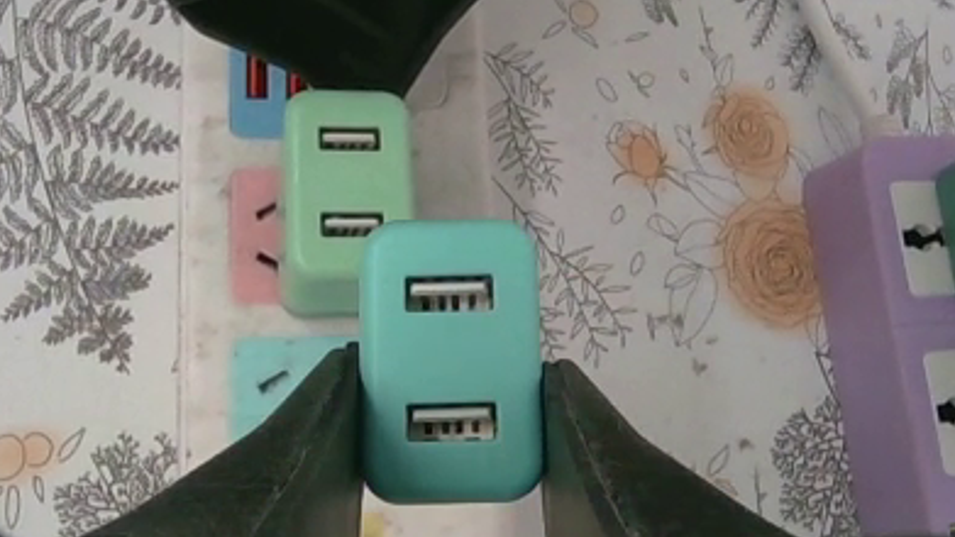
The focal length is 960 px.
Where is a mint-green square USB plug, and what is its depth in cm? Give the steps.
Position in the image: (345, 137)
Endpoints: (344, 312), (351, 92)
Apparent size = √((351 − 344)² + (312 − 92)²) = 220 px
Real size ≈ 4.6 cm
Distance from the camera = focal length × real size ÷ apparent size = 960 × 4.6 ÷ 220 = 20.1 cm
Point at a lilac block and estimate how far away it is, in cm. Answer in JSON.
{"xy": [882, 330], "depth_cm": 26.9}
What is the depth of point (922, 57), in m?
0.33
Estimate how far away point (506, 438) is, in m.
0.13
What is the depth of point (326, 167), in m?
0.19
